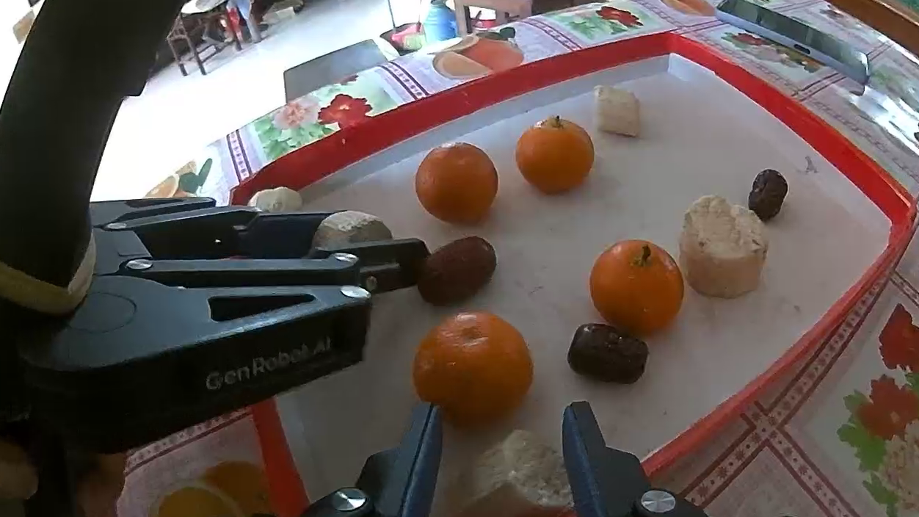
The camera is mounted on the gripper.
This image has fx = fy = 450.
Prompt: In the real world, how wide is the wrinkled dark date at (608, 354)? Give it in cm.
Response: 1.7 centimetres

Prompt: How long is the wrinkled dark date at (608, 354) in reality? Give it in cm.
Response: 2.6 centimetres

Prompt: Which is nearer to us in this shot, the red-rimmed white tray or the pale cylindrical chunk at (726, 238)?
[A] the pale cylindrical chunk [B] the red-rimmed white tray
Response: [A] the pale cylindrical chunk

